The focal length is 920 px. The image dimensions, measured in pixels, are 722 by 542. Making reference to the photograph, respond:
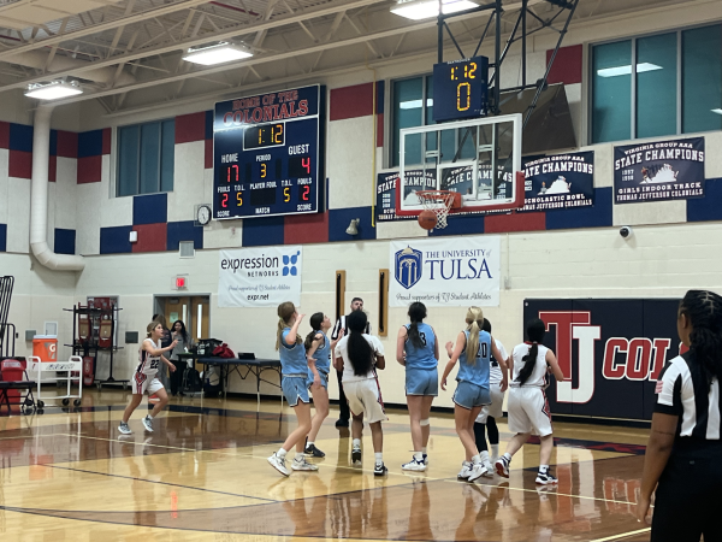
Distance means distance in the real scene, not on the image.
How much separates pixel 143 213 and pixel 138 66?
354cm

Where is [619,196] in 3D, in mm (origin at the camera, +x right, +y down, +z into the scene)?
(4288, -1230, 15250)

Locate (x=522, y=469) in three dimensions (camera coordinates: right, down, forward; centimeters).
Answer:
(183, 224, 1037)

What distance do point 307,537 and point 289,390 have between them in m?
3.19

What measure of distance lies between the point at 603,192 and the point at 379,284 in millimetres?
4965

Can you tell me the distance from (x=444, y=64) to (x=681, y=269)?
510cm

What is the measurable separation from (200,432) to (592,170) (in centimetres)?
776

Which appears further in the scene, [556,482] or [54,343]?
[54,343]

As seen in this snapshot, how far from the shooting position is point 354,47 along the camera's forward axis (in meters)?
19.0

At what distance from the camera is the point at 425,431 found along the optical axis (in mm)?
10477

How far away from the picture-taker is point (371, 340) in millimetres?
10008

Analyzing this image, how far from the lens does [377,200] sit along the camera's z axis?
1844cm

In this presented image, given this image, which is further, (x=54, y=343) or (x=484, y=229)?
(x=54, y=343)

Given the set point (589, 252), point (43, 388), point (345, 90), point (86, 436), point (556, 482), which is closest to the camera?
point (556, 482)

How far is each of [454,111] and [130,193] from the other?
12.7 m

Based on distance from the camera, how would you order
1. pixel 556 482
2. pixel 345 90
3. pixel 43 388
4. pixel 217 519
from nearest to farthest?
1. pixel 217 519
2. pixel 556 482
3. pixel 345 90
4. pixel 43 388

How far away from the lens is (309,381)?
10.5 meters

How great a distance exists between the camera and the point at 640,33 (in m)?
15.3

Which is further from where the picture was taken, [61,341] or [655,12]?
[61,341]

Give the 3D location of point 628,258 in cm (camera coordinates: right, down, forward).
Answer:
(441, -21, 1512)

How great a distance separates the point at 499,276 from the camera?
16672mm

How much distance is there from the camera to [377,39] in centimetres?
1850

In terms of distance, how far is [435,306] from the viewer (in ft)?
57.5
